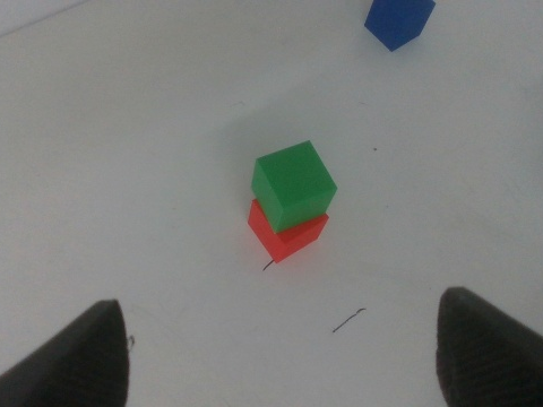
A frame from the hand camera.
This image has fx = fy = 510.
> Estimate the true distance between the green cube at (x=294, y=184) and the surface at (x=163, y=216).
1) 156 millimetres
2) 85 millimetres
1
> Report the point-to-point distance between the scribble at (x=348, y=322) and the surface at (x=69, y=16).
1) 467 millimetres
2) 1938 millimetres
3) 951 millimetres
1
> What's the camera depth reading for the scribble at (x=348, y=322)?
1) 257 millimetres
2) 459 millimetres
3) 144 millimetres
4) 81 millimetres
2
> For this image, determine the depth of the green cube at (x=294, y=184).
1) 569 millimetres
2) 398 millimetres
2
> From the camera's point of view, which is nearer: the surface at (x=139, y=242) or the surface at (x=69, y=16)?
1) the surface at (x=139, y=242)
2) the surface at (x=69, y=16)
1
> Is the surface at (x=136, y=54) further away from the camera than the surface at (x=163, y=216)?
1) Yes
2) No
1
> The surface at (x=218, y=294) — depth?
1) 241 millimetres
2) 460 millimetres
2
